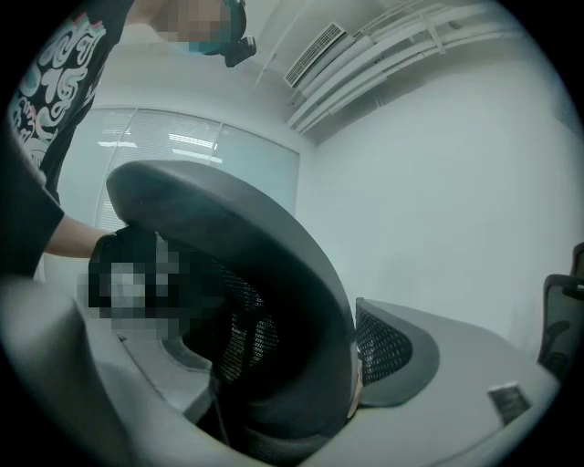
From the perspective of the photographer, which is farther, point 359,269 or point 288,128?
point 288,128

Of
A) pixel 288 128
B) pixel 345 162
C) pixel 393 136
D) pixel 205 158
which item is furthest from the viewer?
pixel 288 128

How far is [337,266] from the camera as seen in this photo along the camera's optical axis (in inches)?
55.44

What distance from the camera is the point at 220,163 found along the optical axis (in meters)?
1.287

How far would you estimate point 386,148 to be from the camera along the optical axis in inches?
40.92

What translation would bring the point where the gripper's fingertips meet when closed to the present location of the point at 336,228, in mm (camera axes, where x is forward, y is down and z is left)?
(1386, -111, -501)

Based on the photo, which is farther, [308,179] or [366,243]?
[308,179]

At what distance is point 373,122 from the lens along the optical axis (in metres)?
1.142

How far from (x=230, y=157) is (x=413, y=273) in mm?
2010

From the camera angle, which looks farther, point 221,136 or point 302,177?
point 302,177

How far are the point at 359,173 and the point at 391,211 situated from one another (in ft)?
1.811

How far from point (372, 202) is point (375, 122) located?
3.075ft

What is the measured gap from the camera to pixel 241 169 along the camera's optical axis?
1413 millimetres

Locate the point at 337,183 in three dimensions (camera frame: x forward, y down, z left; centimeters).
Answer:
(155.1, -59.7, -54.1)

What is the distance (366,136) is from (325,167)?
2.161ft

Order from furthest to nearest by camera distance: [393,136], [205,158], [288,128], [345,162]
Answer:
[288,128] > [345,162] > [205,158] > [393,136]

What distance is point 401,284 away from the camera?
0.860 m

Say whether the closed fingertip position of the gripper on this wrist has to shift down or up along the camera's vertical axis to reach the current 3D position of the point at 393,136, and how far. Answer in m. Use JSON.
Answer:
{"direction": "up", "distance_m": 0.976}

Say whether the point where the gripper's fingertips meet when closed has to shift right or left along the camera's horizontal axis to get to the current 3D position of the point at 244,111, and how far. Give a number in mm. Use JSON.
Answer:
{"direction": "left", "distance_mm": 601}

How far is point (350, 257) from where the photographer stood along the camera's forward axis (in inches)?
50.66

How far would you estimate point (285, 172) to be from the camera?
170.4 centimetres

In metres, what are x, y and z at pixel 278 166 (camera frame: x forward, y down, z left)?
(1.657, -0.861, 0.167)

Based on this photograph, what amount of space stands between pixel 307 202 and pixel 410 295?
156.5 cm

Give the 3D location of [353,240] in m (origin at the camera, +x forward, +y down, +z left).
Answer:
(1.287, 0.065, -0.606)

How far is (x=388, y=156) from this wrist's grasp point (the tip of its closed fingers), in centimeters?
149.8

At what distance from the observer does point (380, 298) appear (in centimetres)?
96.6

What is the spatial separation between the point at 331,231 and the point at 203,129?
1.868m
